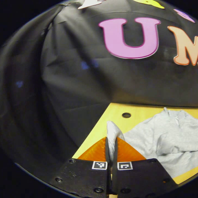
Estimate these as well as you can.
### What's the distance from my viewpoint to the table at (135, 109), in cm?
Looks like 48.8 centimeters.

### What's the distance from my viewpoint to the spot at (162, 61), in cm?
Looks like 32.6 centimeters.

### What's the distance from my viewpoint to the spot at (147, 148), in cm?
Looks like 22.6 centimeters.

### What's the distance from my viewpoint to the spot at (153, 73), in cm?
Looks like 38.0 centimeters.

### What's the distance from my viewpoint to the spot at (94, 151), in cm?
Looks like 9.0 centimeters.

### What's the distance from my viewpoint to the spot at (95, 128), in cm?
Looks like 39.5 centimeters.

